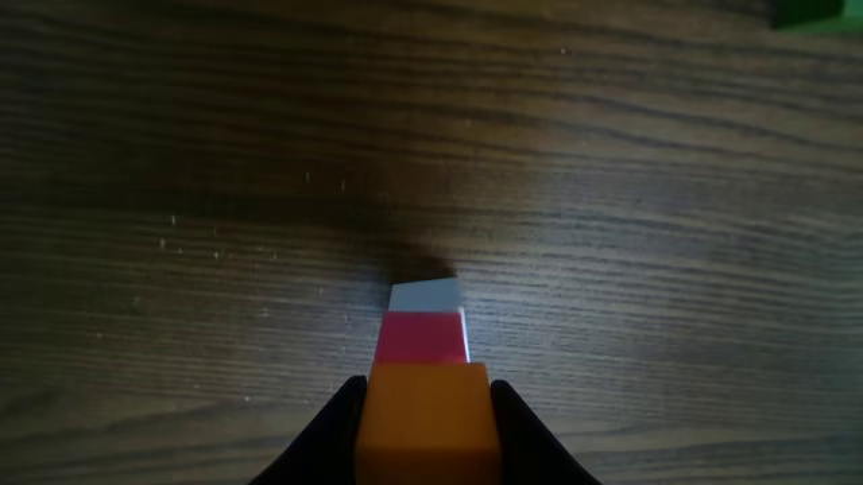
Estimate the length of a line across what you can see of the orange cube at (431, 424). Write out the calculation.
Physical span ≈ 2.4 cm
Edges: (360, 424), (494, 424)
Apparent span = 494 − 360 = 134 px
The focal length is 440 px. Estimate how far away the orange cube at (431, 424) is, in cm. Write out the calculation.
Distance from the camera = focal length × physical span ÷ apparent span = 440 × 2.4 ÷ 134 = 7.9 cm
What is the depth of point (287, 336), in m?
0.175
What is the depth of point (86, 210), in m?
0.161
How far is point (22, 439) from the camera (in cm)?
19.0
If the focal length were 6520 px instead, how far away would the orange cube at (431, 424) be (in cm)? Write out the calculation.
Distance from the camera = focal length × physical span ÷ apparent span = 6520 × 2.4 ÷ 134 = 116.8 cm
